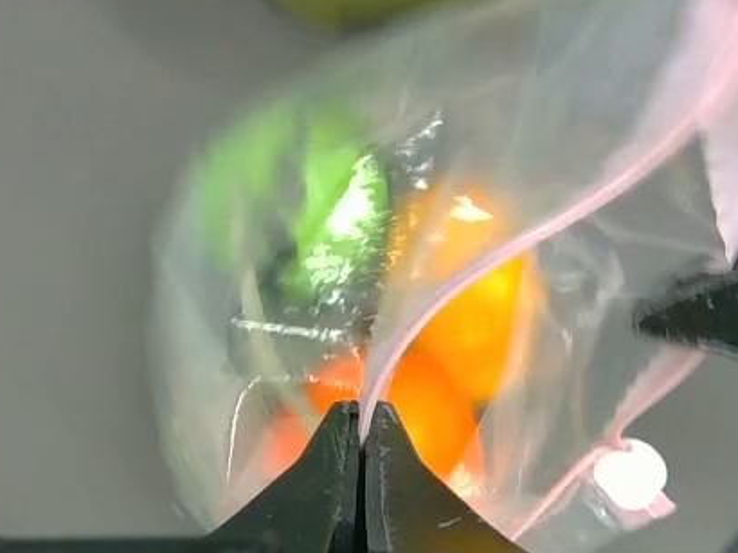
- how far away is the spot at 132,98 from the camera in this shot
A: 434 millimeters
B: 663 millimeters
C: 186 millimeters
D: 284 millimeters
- A
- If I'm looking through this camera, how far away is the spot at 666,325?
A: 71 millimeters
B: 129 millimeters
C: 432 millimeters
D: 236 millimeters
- D
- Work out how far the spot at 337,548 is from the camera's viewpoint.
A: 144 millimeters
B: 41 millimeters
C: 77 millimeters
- C
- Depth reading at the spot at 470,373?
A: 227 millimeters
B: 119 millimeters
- A
